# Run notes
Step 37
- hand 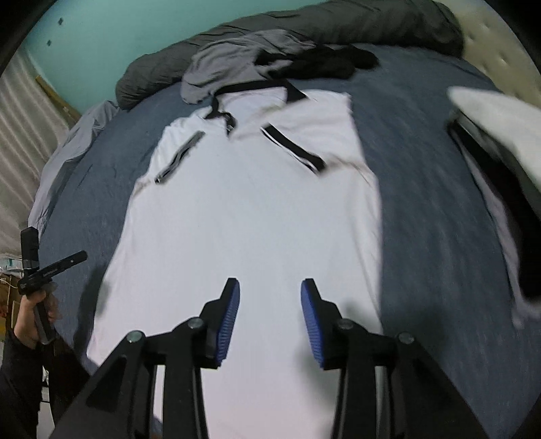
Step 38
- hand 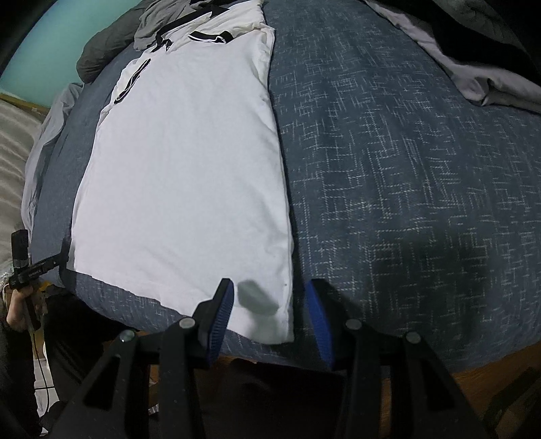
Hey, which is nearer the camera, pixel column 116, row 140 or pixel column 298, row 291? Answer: pixel column 298, row 291
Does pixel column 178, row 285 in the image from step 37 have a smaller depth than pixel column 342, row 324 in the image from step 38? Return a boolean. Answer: false
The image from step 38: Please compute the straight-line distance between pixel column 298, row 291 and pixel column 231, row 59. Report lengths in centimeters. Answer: 30.6 cm
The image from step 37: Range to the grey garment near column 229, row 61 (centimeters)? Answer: 51.2 cm
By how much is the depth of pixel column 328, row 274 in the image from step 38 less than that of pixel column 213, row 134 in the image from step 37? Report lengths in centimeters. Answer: 29.1 cm
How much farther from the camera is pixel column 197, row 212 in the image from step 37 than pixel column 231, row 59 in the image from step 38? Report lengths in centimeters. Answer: 10.0 cm
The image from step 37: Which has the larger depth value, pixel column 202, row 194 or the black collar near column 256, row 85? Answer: the black collar near column 256, row 85
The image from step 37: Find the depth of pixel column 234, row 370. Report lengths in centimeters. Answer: 18.8 cm
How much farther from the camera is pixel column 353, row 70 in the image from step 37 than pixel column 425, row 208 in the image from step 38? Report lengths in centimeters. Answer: 29.8 cm
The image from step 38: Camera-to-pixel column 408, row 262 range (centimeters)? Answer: 9.8 cm
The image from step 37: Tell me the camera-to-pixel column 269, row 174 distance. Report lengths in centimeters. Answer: 31.0 cm
